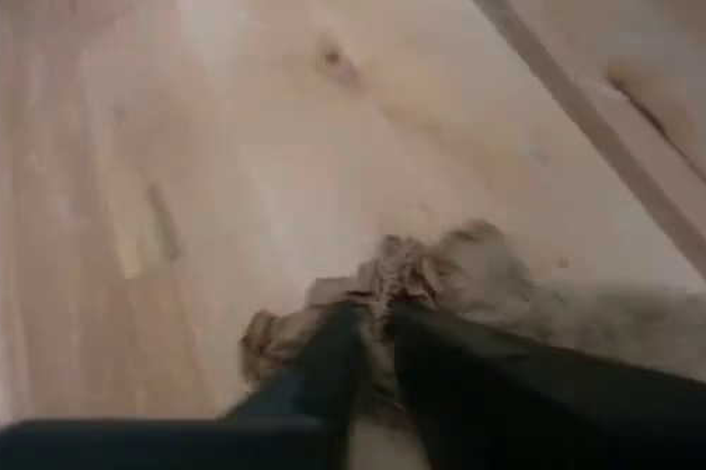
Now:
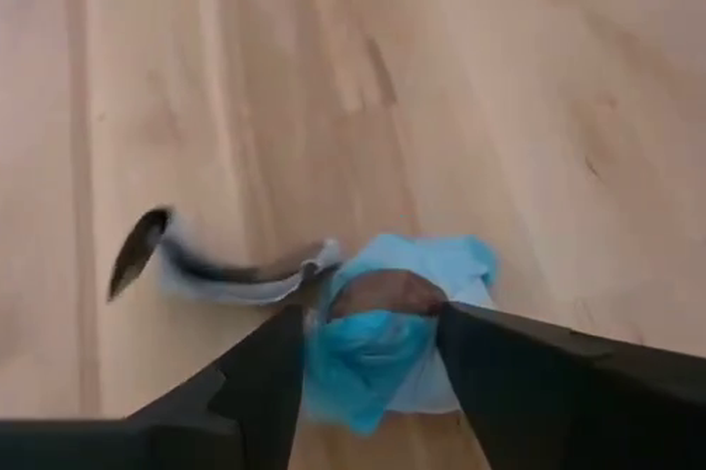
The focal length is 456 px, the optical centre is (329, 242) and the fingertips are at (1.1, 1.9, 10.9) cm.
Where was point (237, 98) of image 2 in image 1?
[7, 285]
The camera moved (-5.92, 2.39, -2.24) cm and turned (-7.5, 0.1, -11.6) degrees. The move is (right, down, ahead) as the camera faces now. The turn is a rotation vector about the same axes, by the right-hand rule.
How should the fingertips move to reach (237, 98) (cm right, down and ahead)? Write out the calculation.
Match in image 1: (7, 285)
Lens distortion: small
Without the rotation = (7, 285) rotated by (7.5, -0.1, 11.6) degrees = (8, 159)
Disparity in x = 8 - 237 = -229 px
Pixels from centre = 8 - 329 = -321 px
Depth = (focal length × move right - pixels from centre × move ahead) / disparity = (456 × (-5.92) - (-321) × (-2.24)) / (-229) = (-2699.52 - 719.04) / (-229) = -3418.56 / (-229) = 14.9 cm
Right of the camera = (x - centre x) × depth / focal length = (237 - 329) × 14.9 / 456 = -3.0 cm
Down from the camera = (y - centre y) × depth / focal length = (98 - 242) × 14.9 / 456 = -4.7 cm
From the fingertips = (right, down, depth) - fingertips = (-3.0, -4.7, 14.9) - (1.1, 1.9, 10.9) = (-4.1, -6.6, 4.0) cm
Would closing now pinch that exact spot? no
